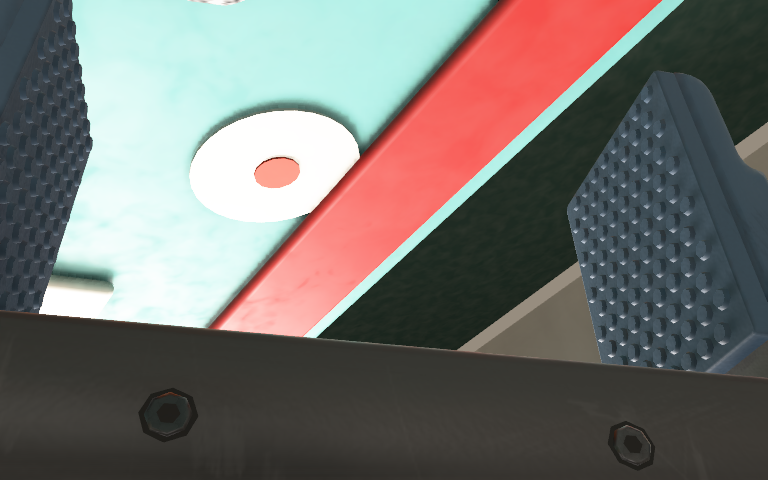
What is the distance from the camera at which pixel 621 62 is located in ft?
5.493

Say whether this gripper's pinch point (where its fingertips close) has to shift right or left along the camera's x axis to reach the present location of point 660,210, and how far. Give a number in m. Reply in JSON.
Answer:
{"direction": "right", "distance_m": 0.048}

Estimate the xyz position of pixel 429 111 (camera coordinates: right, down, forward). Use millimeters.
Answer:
(28, -79, 442)

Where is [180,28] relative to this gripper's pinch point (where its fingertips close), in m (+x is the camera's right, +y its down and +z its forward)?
(-0.098, -0.083, 0.232)

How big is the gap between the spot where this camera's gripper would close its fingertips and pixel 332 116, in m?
0.318

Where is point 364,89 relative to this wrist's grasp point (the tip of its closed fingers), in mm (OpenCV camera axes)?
(-7, -66, 300)

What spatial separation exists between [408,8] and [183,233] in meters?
0.225

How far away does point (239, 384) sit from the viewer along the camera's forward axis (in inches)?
2.54

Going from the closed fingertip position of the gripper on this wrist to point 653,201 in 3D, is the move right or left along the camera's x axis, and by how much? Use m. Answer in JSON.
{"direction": "right", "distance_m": 0.049}

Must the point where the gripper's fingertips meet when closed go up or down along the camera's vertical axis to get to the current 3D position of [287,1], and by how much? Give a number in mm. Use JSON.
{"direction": "up", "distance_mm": 97}

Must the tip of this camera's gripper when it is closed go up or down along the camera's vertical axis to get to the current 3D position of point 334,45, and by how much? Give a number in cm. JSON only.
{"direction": "up", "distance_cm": 8.3}

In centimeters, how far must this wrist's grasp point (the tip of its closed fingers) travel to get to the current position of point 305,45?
27.6

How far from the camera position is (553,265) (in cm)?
246.0

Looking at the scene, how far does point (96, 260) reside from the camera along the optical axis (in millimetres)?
501

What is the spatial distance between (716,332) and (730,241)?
0.043ft

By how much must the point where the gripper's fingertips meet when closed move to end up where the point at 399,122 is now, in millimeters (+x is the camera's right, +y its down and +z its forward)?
(14, -50, 318)

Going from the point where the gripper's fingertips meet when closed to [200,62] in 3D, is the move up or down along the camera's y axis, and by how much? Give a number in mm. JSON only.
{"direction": "up", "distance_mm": 71}

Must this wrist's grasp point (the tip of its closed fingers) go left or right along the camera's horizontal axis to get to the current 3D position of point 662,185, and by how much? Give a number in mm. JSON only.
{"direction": "right", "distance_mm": 49}

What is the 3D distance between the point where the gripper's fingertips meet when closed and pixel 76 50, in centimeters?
4.8
